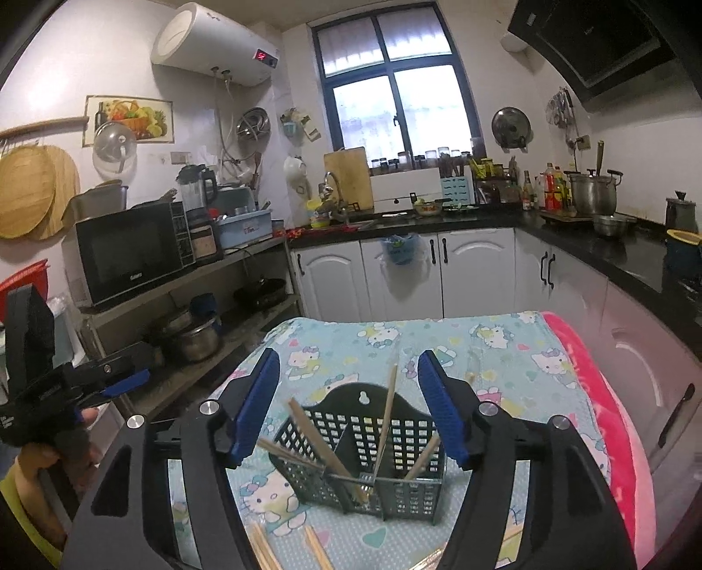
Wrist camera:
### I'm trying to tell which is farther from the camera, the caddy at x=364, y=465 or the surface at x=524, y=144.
The surface at x=524, y=144 is further away.

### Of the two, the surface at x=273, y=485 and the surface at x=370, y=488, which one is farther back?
The surface at x=273, y=485, I'd say.

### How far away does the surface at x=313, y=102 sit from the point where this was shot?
1739 millimetres, roughly.

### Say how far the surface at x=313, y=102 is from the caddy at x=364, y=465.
Straight line: 2236 millimetres.

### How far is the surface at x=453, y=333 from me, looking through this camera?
595 millimetres.

